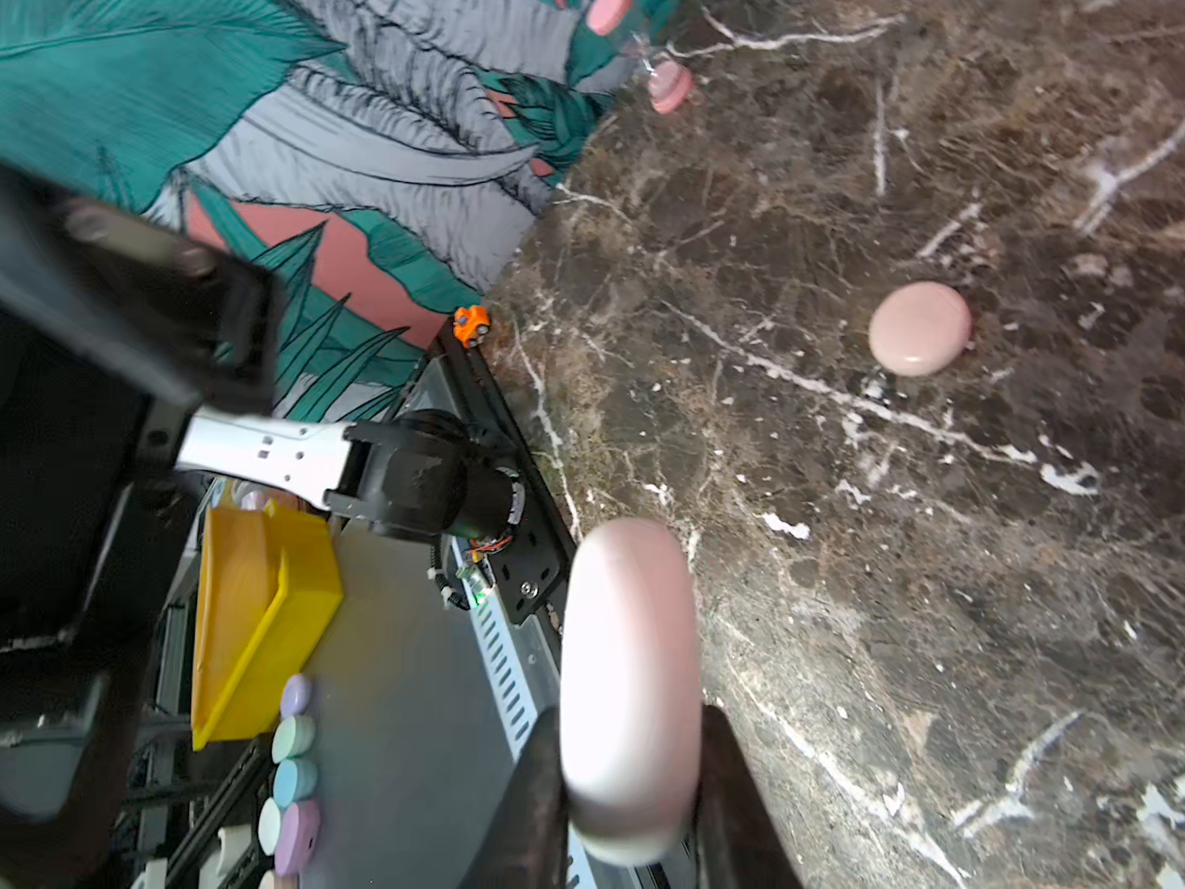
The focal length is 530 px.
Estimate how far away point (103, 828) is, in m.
0.119
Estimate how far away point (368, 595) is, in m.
0.625
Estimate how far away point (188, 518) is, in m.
0.171
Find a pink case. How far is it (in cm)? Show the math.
Location: (920, 327)
Opposite edges: (897, 290), (941, 369)
Apparent size = √((941 - 897)² + (369 - 290)²) = 90 px
Real size ≈ 4.8 cm
Distance from the camera = focal length · real size / apparent size = 530 · 4.8 / 90 = 28.3 cm
